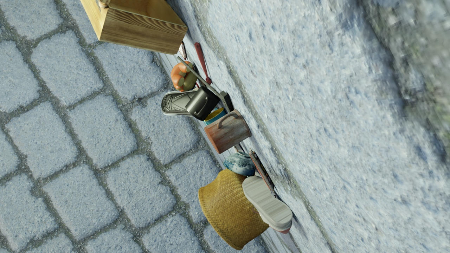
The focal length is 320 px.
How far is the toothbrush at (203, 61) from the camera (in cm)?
95.4
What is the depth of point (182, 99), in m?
1.175
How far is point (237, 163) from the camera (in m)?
1.074
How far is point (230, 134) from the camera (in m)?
0.843
